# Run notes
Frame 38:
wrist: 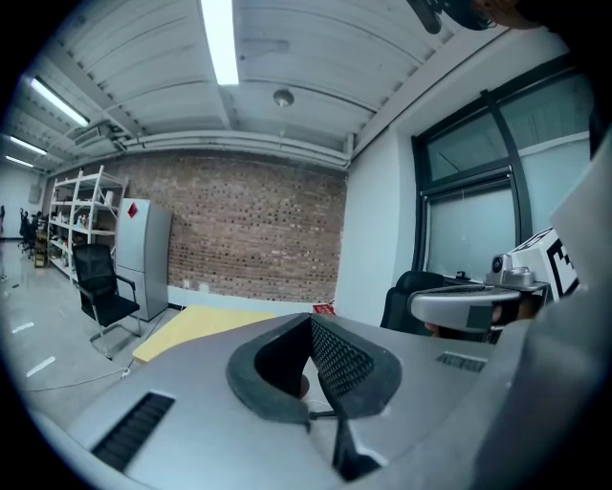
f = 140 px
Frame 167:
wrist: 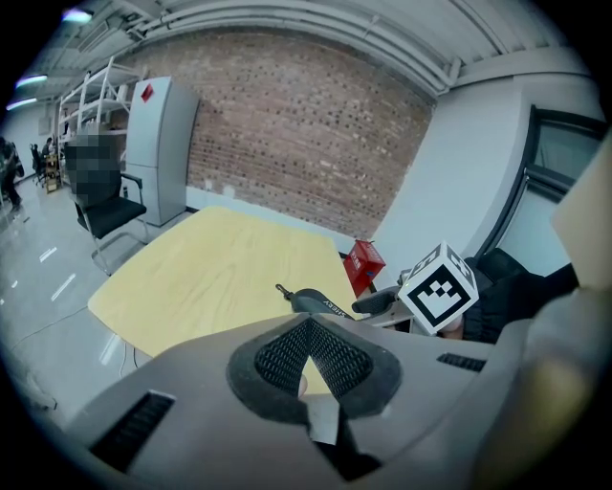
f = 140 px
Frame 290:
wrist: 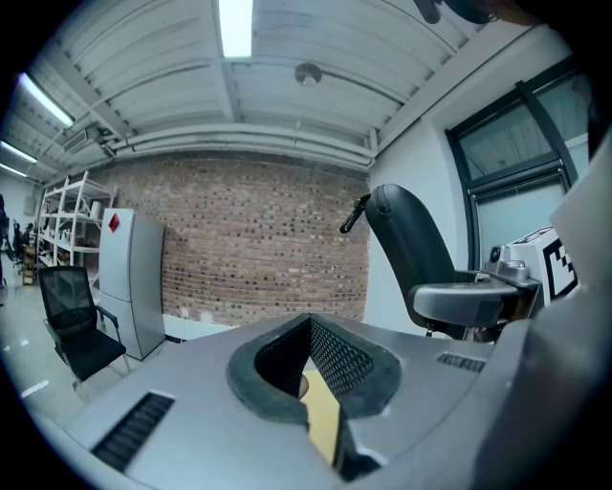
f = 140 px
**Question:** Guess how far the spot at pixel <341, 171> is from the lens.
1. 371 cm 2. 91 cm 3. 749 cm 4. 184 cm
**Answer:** 4. 184 cm

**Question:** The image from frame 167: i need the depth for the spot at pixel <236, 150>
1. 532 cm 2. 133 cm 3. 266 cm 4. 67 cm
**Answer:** 2. 133 cm

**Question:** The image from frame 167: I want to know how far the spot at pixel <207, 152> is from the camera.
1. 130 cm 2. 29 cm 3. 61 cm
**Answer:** 1. 130 cm

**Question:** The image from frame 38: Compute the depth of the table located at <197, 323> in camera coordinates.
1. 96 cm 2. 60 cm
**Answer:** 2. 60 cm

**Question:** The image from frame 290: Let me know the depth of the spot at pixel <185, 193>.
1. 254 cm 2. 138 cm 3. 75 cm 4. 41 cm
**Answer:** 2. 138 cm

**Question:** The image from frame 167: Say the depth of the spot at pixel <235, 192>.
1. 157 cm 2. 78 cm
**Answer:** 1. 157 cm

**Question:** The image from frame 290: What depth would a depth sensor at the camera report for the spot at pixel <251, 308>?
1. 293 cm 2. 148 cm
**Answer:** 2. 148 cm

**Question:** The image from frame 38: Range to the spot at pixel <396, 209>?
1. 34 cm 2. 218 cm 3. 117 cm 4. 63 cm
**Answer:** 3. 117 cm

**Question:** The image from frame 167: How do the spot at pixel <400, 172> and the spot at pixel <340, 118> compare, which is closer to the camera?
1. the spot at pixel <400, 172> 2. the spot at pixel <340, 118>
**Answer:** 2. the spot at pixel <340, 118>

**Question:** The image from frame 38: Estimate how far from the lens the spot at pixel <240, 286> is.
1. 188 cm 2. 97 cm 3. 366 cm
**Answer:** 1. 188 cm

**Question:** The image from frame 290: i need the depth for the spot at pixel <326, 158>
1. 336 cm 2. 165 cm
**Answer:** 2. 165 cm

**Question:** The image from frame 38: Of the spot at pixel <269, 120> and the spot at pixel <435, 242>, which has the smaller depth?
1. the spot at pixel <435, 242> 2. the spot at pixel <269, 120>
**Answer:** 1. the spot at pixel <435, 242>

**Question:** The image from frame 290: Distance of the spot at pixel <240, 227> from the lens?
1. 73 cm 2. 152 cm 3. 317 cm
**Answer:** 2. 152 cm

